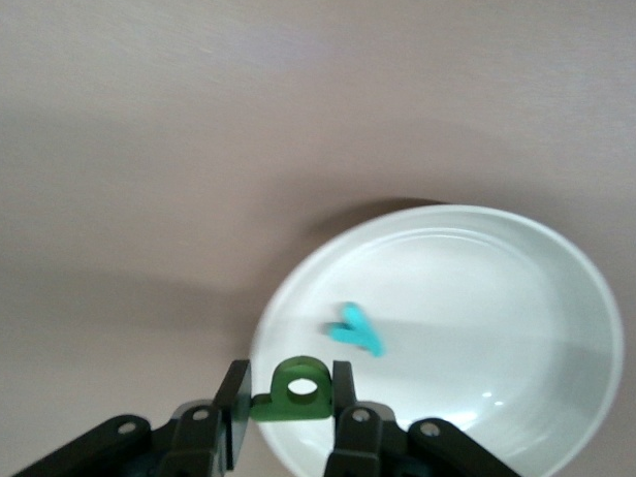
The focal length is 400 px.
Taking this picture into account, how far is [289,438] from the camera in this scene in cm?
23.6

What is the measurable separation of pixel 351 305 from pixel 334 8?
0.485 ft

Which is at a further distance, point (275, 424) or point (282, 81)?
point (275, 424)

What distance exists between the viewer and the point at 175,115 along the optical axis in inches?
7.81

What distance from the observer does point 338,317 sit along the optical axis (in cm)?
22.2

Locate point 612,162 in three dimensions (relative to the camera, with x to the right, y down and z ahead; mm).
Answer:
(153, -40, 205)

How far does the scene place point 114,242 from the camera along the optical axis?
217mm

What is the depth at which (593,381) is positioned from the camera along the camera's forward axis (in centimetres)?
22.1

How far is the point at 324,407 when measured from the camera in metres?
0.15

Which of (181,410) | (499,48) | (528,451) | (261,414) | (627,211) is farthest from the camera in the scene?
(528,451)

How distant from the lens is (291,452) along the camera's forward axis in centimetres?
23.6

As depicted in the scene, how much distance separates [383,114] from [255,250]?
98 mm

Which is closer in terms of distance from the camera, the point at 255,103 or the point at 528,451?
the point at 255,103

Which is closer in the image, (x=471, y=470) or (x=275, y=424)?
(x=471, y=470)

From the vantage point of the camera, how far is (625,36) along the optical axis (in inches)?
7.42

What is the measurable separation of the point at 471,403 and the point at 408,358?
0.171 ft

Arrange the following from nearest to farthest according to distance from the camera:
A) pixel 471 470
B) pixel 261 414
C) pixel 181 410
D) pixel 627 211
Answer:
pixel 471 470 < pixel 181 410 < pixel 261 414 < pixel 627 211

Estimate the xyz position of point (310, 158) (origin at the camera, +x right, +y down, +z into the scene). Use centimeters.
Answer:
(-0.4, -4.1, 20.5)

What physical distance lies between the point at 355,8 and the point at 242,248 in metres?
0.13

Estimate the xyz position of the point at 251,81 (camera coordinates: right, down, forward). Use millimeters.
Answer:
(-32, -76, 194)

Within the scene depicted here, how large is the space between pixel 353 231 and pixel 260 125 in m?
0.07

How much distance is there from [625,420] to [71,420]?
354mm

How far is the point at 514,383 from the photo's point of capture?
23.8 cm
